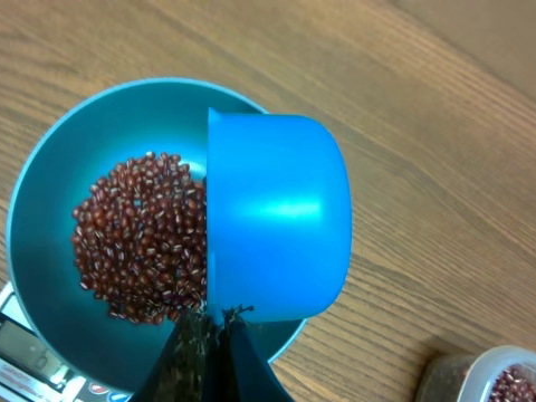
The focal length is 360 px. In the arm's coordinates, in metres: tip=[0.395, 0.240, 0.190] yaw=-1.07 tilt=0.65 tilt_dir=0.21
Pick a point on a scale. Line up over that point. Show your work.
Scale: at (7, 361)
Going straight down, the gripper lands at: (173, 295)
Offset right in the picture: about -0.104 m
Offset up in the picture: about -0.044 m
Picture right, in the arm's axes = (cos(yaw), sin(yaw)) = (cos(-1.07), sin(-1.07)) = (0.480, -0.877)
Picture up, in the arm's axes = (-sin(yaw), cos(yaw)) = (0.877, 0.480)
Move = offset right * picture right + offset up * picture up = -0.104 * (0.480, -0.877) + (-0.044) * (0.877, 0.480) = (-0.089, 0.070) m
Goal = tip + move = (0.395, 0.240) + (-0.089, 0.070) = (0.306, 0.310) m
Distance to move = sqrt((-0.089)^2 + 0.070^2) = 0.113 m
Already lined up (within 0.02 m)? 0.113 >= 0.02, so no
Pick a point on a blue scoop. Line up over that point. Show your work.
Blue scoop: at (277, 182)
Going straight down, the gripper lands at: (173, 295)
Offset right in the picture: about 0.019 m
Offset up in the picture: about 0.042 m
Picture right, in the arm's axes = (cos(yaw), sin(yaw)) = (cos(-1.07), sin(-1.07)) = (0.480, -0.877)
Picture up, in the arm's axes = (-sin(yaw), cos(yaw)) = (0.877, 0.480)
Move = offset right * picture right + offset up * picture up = 0.019 * (0.480, -0.877) + 0.042 * (0.877, 0.480) = (0.046, 0.003) m
Goal = tip + move = (0.395, 0.240) + (0.046, 0.003) = (0.441, 0.243) m
Distance to move = sqrt(0.046^2 + 0.003^2) = 0.046 m
Already lined up (within 0.02 m)? 0.046 >= 0.02, so no
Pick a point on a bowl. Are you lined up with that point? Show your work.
Bowl: at (143, 116)
Going straight down, the gripper lands at: (173, 295)
Offset right in the picture: about -0.024 m
Offset up in the picture: about 0.108 m
Picture right, in the arm's axes = (cos(yaw), sin(yaw)) = (cos(-1.07), sin(-1.07)) = (0.480, -0.877)
Picture up, in the arm's axes = (-sin(yaw), cos(yaw)) = (0.877, 0.480)
Move = offset right * picture right + offset up * picture up = -0.024 * (0.480, -0.877) + 0.108 * (0.877, 0.480) = (0.083, 0.073) m
Goal = tip + move = (0.395, 0.240) + (0.083, 0.073) = (0.478, 0.313) m
Distance to move = sqrt(0.083^2 + 0.073^2) = 0.111 m
Lined up (within 0.02 m)? 0.111 >= 0.02, so no
